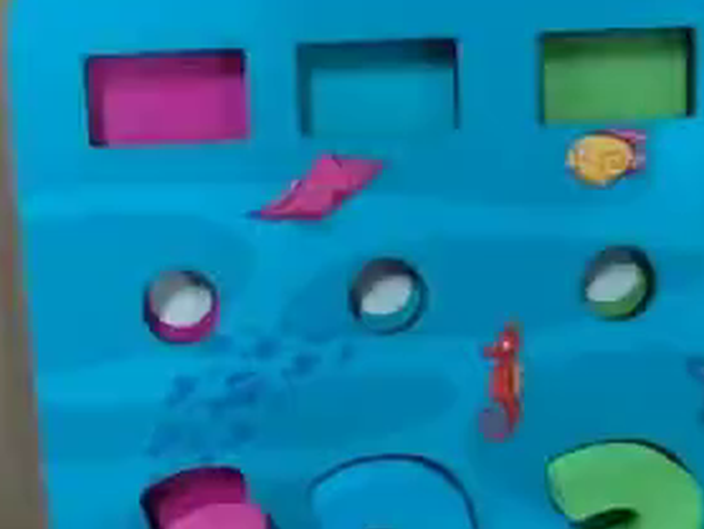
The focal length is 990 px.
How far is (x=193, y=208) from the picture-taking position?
165mm

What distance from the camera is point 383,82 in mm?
170

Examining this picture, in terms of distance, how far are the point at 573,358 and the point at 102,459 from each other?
8.4 cm

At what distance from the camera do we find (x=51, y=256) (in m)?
0.16

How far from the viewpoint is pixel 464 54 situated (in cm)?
16.8

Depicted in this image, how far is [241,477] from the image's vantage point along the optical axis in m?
0.17

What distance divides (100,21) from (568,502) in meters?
0.11

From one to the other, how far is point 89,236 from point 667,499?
10.8 centimetres

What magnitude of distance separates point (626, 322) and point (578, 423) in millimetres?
20

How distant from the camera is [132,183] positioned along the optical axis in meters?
0.16

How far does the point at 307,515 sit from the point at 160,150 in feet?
0.22

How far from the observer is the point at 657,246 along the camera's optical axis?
0.569 feet

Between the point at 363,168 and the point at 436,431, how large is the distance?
4.7cm

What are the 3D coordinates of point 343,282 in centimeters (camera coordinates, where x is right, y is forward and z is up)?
(-0.2, 16.9, -0.3)

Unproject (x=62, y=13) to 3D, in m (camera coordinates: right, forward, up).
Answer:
(-0.048, 0.161, 0.041)

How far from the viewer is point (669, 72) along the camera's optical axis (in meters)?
0.17

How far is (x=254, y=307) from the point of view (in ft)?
0.55

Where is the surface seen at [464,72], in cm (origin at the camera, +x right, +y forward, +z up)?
(1.8, 16.8, 3.2)
